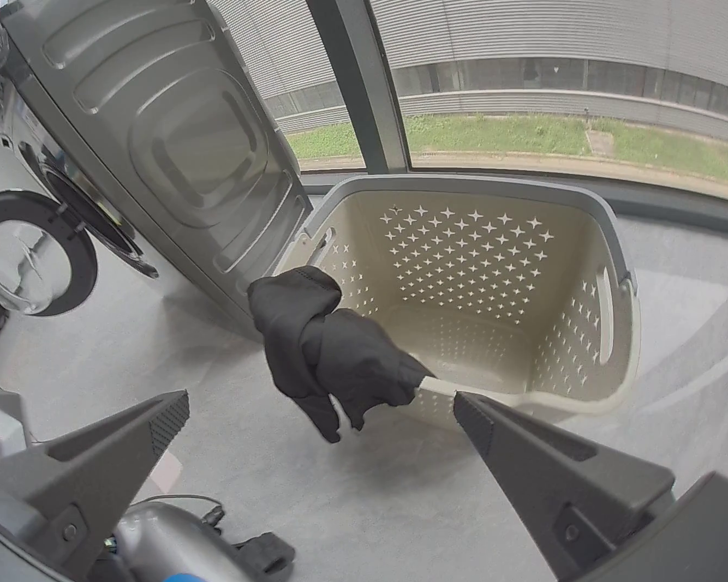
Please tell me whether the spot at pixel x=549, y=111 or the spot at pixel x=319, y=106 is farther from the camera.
spot at pixel x=319, y=106
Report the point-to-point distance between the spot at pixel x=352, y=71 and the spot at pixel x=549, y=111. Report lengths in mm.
486
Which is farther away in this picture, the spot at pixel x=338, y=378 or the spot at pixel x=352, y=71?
spot at pixel x=352, y=71
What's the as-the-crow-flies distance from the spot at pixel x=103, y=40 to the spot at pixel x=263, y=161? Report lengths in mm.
380
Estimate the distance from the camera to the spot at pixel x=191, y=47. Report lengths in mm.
314
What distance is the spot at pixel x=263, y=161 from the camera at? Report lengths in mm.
536
